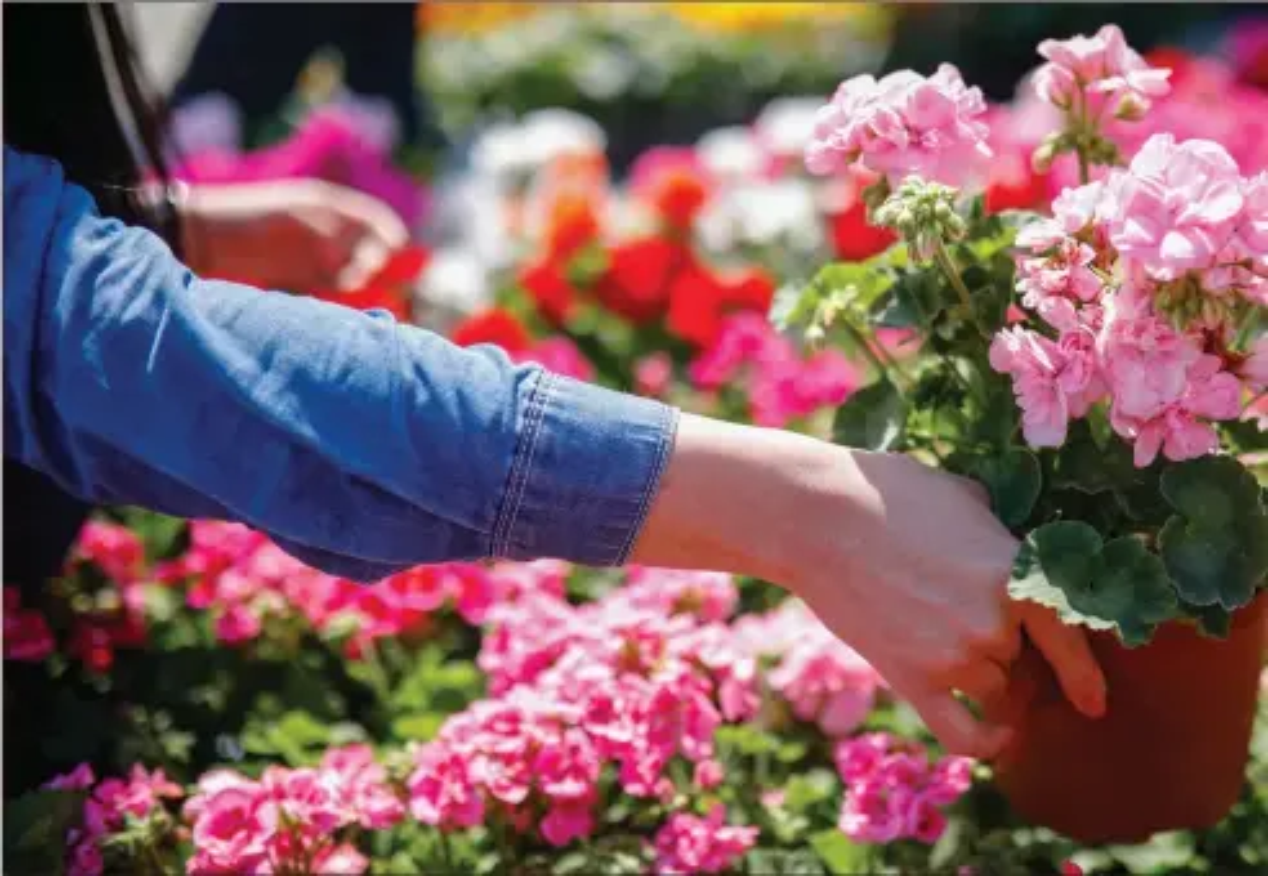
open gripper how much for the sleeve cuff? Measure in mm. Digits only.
73

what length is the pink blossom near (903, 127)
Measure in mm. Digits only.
70

